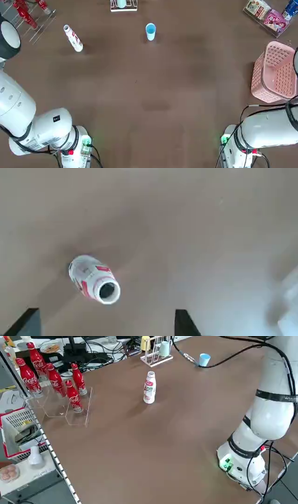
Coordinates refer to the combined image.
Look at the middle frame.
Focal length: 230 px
[request] In 3D, how far are the fingertips from the bottle at <94, 279>?
[reply] Something like 20.2 cm.
